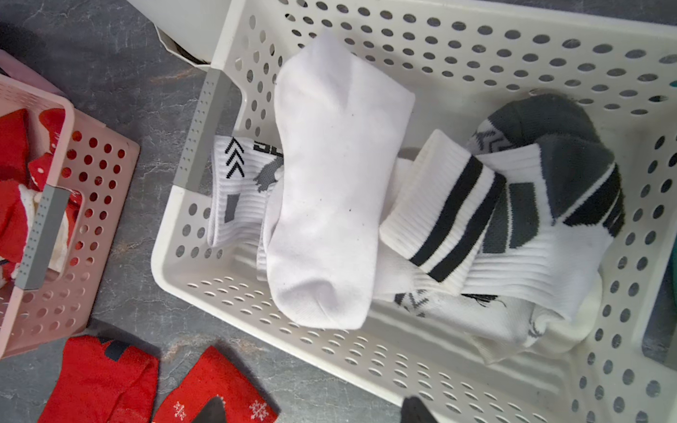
<question>What is the true 3D distance from point (x=292, y=263) to point (x=441, y=275)?</question>
<answer>roughly 0.091 m</answer>
<question>Looking at this photo, is point (x=564, y=32) farther from the camera than point (x=63, y=364)? (Y/N)</question>
<answer>N</answer>
<question>Need the farther of point (x=441, y=275) and point (x=1, y=386) from the camera.</question>
<answer>point (x=1, y=386)</answer>
<question>Report the depth value at point (x=381, y=63).</question>
<answer>roughly 0.260 m</answer>
